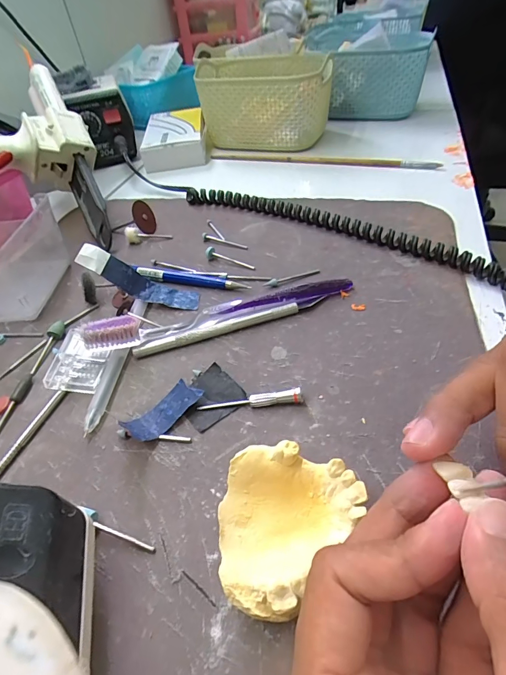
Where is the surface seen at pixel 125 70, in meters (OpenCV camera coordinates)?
(-0.189, -0.396, 0.565)

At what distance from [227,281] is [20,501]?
0.200 metres

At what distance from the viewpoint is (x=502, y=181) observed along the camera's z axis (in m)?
1.132

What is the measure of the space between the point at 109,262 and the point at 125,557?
191 mm

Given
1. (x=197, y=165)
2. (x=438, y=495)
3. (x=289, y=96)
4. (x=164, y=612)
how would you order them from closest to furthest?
(x=438, y=495) < (x=164, y=612) < (x=289, y=96) < (x=197, y=165)

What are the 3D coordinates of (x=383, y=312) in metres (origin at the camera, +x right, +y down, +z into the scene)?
(0.089, -0.017, 0.262)

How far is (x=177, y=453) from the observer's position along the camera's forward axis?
201mm

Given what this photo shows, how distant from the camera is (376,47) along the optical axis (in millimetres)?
475

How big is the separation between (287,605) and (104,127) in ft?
1.775

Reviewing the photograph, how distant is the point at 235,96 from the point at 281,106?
0.056m

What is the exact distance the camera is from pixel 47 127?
1.202ft

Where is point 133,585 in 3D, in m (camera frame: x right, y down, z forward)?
(-0.050, 0.104, 0.160)

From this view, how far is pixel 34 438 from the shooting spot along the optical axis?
0.711ft

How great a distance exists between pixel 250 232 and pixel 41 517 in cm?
28.3

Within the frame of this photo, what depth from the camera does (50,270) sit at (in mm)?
313

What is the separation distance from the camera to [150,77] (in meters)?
0.615

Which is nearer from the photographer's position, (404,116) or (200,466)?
(200,466)

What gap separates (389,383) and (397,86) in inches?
18.31

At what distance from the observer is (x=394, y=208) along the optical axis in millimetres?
360

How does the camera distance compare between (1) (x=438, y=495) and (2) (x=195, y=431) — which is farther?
(2) (x=195, y=431)

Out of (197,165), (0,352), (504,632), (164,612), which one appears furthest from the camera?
(197,165)

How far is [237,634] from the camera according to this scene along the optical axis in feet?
0.475

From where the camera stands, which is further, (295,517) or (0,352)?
(0,352)
